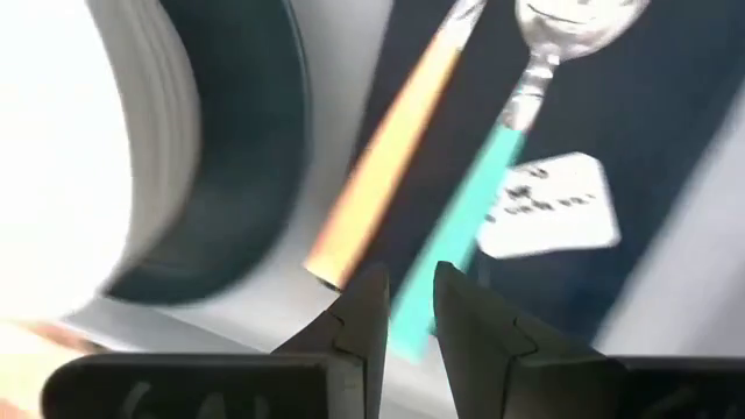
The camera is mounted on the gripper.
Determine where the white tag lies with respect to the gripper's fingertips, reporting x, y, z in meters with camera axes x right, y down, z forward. [0.058, -0.020, 0.039]
